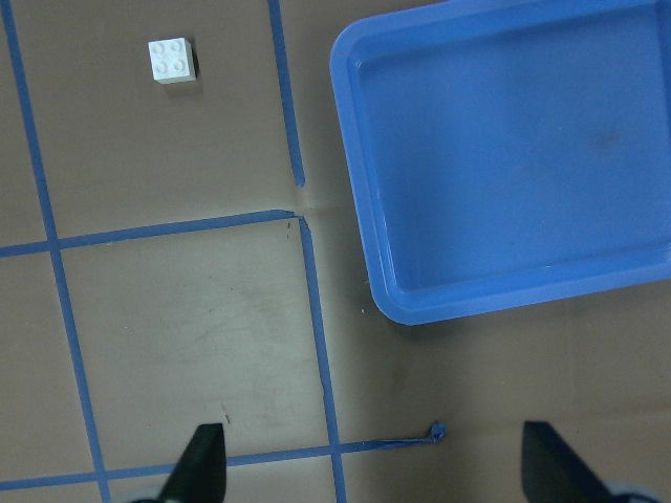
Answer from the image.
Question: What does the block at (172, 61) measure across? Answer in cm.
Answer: 3.6

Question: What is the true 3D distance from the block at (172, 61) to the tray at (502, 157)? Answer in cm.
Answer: 30.5

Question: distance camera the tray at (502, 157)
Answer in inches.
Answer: 17.5

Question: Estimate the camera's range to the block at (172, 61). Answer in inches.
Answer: 16.6

